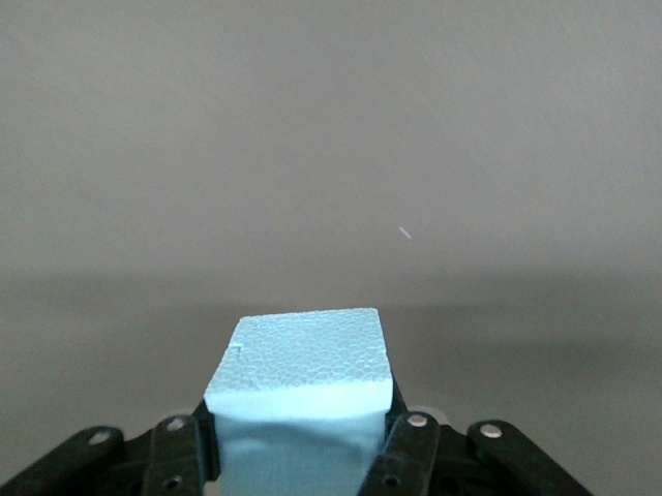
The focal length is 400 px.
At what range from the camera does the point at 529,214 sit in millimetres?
294

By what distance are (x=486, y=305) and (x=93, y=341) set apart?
31.0 centimetres

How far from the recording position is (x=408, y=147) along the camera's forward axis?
0.285 meters

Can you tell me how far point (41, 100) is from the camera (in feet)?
0.924

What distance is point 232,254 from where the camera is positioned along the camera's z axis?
11.87 inches

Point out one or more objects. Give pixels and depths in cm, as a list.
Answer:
- blue block (302, 357): 13.5 cm

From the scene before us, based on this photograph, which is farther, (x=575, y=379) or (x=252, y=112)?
(x=575, y=379)

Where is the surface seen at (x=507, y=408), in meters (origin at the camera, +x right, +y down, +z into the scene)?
(0.141, 0.127, 0.324)

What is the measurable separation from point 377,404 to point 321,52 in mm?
240

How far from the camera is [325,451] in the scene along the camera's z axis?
4.88 inches

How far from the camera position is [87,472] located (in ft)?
0.318

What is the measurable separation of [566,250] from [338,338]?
9.17 inches

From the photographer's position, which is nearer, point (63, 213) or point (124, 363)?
point (63, 213)

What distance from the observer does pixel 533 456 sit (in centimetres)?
9.7

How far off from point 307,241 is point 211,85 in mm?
129

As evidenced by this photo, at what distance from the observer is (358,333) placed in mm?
148

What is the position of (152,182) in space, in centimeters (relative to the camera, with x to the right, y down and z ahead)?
(-13.3, -5.1, 29.2)

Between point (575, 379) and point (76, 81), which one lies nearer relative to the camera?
point (76, 81)
